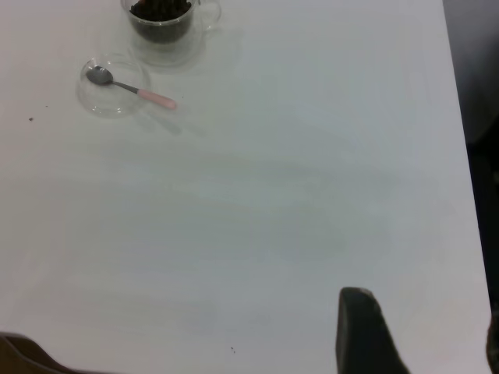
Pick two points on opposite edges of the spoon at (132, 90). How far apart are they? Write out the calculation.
True size: about 11.0 cm
Edges: (88, 70), (169, 108)
Size in the image = sqrt((169 - 88)^2 + (108 - 70)^2) = 89 px
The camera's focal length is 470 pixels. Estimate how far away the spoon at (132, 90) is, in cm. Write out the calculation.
Distance = focal length * true size / size in the image = 470 * 11.0 / 89 = 58.1 cm
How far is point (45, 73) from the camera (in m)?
0.580
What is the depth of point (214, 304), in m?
0.460
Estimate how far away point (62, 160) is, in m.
0.525
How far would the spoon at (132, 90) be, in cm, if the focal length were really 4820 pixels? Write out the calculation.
Distance = focal length * true size / size in the image = 4820 * 11.0 / 89 = 595.7 cm
